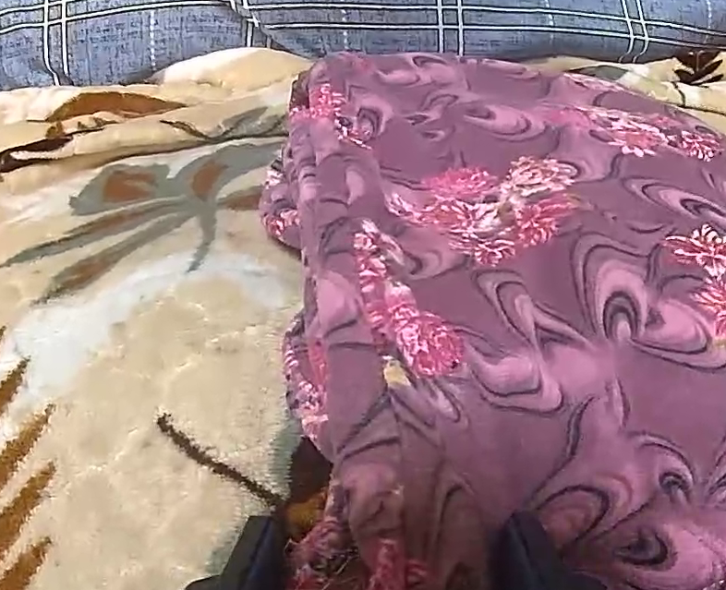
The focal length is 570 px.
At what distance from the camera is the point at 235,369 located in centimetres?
16.2

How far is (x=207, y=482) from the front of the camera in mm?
136

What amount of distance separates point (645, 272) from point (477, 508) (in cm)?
8.5

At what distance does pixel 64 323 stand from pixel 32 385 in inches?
1.10

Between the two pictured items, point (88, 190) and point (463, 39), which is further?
point (463, 39)

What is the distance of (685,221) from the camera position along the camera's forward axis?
0.154 meters

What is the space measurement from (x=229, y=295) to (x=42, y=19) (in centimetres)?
31.9

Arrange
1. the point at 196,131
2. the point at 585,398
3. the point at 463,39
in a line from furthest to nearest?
1. the point at 463,39
2. the point at 196,131
3. the point at 585,398

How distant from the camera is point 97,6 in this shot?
0.342 m

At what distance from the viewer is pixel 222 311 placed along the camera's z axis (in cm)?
18.0

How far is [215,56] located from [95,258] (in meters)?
0.214

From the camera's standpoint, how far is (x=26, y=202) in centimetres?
25.8

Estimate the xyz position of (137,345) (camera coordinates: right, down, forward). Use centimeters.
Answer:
(-7.2, 1.4, 17.1)

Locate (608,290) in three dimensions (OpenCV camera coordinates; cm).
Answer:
(6.4, -0.3, 14.0)

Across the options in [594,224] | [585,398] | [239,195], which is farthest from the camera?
[239,195]

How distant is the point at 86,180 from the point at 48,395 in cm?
16.0

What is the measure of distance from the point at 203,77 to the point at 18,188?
148 mm

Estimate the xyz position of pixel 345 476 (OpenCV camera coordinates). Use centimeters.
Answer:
(-0.3, 3.2, 9.7)

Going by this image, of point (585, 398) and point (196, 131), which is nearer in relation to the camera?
point (585, 398)

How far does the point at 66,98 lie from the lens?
0.341 m

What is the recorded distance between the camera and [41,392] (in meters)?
0.158

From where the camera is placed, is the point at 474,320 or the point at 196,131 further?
the point at 196,131

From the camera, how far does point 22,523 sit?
12.5 centimetres
